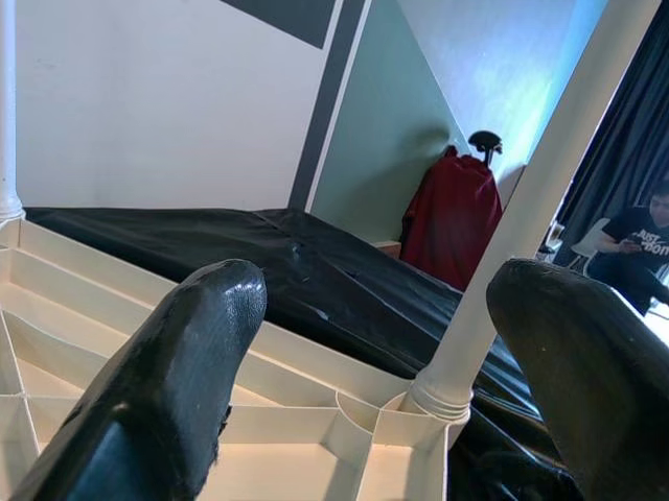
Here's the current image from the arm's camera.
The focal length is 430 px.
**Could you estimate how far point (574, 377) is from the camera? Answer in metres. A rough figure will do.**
Close to 0.07 m.

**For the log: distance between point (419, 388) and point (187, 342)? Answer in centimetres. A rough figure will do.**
About 30 cm, straight-line.

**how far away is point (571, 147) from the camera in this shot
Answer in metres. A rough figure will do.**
It's 0.29 m away.

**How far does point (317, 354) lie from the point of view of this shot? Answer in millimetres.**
It's about 375 mm away.

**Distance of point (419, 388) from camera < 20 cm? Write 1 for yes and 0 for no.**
0

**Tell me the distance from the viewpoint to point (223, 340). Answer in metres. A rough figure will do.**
0.08 m from the camera.

